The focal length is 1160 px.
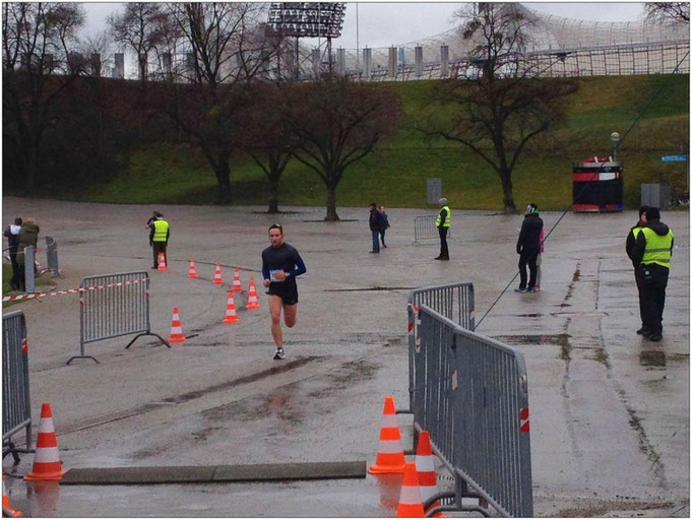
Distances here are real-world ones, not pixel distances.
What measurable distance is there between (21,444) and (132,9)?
69.6m

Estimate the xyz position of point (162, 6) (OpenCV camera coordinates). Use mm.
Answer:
(-12208, -16829, 76688)

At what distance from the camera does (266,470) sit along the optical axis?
8.76m

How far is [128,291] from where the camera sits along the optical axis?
56.7ft

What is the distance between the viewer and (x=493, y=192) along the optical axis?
69.7 meters

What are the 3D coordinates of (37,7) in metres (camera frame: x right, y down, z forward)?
(-20.35, -16.64, 76.12)

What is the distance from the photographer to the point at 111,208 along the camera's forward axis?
230 ft

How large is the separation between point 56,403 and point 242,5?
6210cm

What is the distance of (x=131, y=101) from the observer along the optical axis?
249 feet

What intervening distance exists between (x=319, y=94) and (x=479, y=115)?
11201 millimetres

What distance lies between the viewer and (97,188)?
79750mm

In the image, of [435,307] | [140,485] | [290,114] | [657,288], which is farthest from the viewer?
[290,114]

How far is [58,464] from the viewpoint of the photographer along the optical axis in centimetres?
896

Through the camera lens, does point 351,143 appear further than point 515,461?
Yes

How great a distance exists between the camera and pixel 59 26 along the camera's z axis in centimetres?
7588

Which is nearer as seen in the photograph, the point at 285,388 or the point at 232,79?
the point at 285,388

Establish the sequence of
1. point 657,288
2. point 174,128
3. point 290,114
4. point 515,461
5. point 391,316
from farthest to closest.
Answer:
point 174,128
point 290,114
point 391,316
point 657,288
point 515,461

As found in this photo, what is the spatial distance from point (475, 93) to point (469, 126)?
5.75ft

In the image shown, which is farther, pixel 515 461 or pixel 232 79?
pixel 232 79

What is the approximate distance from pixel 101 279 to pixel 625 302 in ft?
29.4

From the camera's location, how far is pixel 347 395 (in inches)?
475

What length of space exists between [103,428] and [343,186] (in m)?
63.9

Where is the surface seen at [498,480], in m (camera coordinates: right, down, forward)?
(0.90, 1.31, 6.82)
